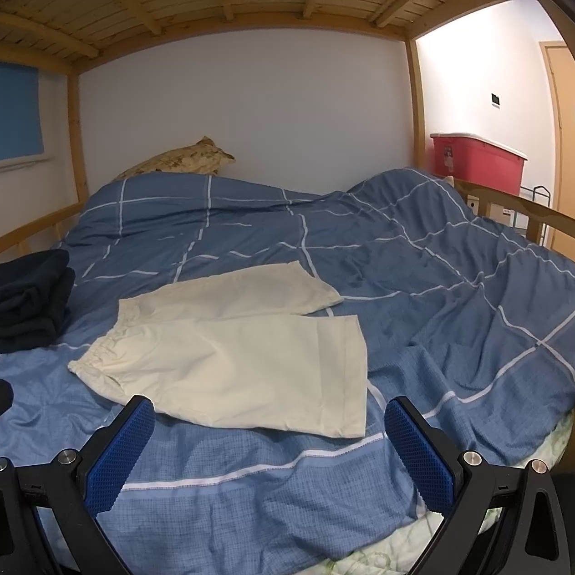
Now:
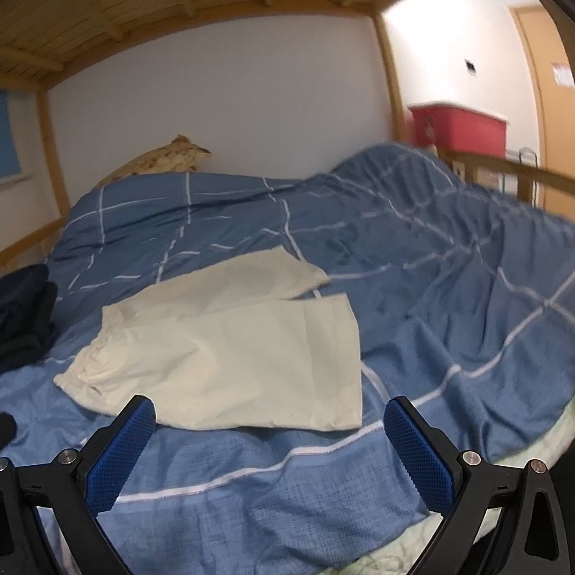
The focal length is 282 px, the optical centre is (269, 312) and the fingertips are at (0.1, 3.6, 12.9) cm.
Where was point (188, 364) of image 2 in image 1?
[207, 366]
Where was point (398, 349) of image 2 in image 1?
[401, 371]
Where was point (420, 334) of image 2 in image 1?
[422, 360]
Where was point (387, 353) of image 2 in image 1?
[391, 374]
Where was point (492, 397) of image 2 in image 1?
[480, 422]
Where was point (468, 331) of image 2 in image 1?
[465, 361]
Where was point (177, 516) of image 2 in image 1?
[192, 505]
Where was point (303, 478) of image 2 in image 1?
[312, 476]
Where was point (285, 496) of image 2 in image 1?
[295, 491]
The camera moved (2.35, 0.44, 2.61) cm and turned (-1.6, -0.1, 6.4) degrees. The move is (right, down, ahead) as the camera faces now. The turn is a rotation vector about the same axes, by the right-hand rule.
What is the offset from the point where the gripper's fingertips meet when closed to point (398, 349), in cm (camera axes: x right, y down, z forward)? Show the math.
In image 1: (401, 371)
Lens distortion: too large to triangulate
Estimated depth ≈ 24.3 cm
Right of the camera ≈ 12.1 cm
Down from the camera ≈ 3.4 cm
Offset = (right, down, depth) - fingertips = (12.1, 3.4, 24.3) - (0.1, 3.6, 12.9) = (12.0, -0.2, 11.4) cm
Between the fingers? no
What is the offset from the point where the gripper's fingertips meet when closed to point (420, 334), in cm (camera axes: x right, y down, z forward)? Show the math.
In image 1: (422, 360)
Lens distortion: too large to triangulate
Estimated depth ≈ 23.6 cm
Right of the camera ≈ 14.1 cm
Down from the camera ≈ 2.0 cm
Offset = (right, down, depth) - fingertips = (14.1, 2.0, 23.6) - (0.1, 3.6, 12.9) = (14.0, -1.6, 10.7) cm
Between the fingers? no
